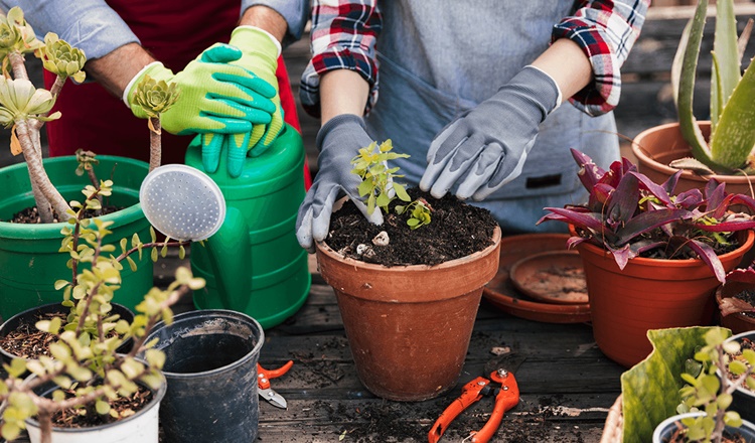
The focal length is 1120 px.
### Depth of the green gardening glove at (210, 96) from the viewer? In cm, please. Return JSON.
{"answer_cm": 154.6}

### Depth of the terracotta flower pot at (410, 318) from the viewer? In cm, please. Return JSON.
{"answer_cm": 137.2}

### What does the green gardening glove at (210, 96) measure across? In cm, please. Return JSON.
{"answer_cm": 11.9}

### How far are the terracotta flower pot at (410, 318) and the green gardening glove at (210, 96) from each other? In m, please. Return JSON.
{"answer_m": 0.435}

